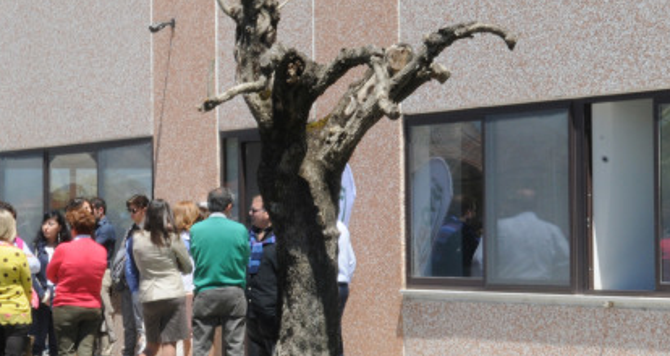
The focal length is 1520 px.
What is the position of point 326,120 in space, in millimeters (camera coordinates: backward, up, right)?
(-9512, 360, -56)

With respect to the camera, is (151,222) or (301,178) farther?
(151,222)

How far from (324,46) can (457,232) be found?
2.42 meters

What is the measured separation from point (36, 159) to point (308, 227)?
1131 cm

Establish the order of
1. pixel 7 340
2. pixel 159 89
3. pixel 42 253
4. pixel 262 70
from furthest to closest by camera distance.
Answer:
pixel 159 89, pixel 42 253, pixel 7 340, pixel 262 70

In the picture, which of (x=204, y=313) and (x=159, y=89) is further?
(x=159, y=89)

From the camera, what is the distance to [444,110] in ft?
44.5

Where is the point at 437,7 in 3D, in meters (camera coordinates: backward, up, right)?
(-13.57, 1.52, 0.92)

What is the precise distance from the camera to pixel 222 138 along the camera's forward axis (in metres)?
16.4

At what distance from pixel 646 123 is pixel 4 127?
35.8ft

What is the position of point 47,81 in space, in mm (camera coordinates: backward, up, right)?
(-19559, 1250, -3726)

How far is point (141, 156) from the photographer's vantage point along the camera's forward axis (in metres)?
17.8

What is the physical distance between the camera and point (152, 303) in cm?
1219

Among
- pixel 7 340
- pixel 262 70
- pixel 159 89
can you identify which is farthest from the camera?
pixel 159 89

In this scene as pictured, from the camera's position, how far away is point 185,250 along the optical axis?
12370 millimetres

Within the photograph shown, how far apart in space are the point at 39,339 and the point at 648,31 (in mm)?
5926

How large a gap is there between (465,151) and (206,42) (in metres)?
4.07

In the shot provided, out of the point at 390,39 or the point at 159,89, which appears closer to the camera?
the point at 390,39

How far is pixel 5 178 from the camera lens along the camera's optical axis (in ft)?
68.3

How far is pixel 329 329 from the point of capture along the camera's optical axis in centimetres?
946

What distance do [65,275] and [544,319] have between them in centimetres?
391

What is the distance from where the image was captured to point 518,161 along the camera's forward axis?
13.0m

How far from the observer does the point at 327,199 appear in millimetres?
9433
